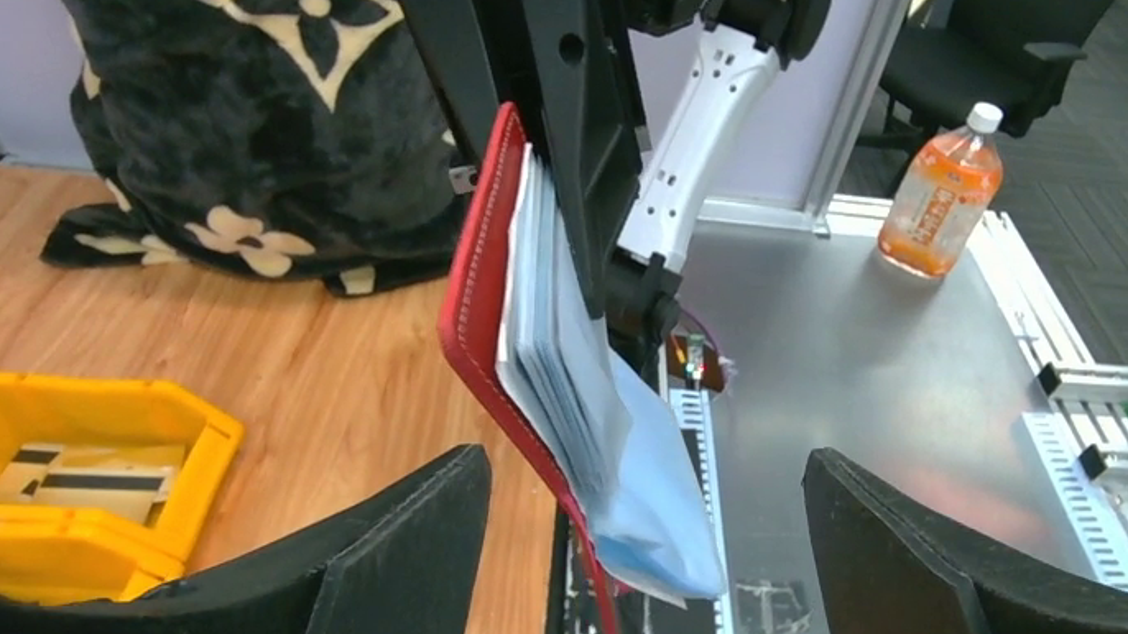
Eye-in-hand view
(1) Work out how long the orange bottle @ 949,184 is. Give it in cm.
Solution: approx. 20.0 cm
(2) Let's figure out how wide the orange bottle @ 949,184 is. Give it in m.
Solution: approx. 0.094 m
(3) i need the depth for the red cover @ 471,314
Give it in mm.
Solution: approx. 148 mm
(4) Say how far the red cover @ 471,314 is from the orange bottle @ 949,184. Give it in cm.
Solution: approx. 75.3 cm
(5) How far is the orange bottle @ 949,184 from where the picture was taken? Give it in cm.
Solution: approx. 77.5 cm
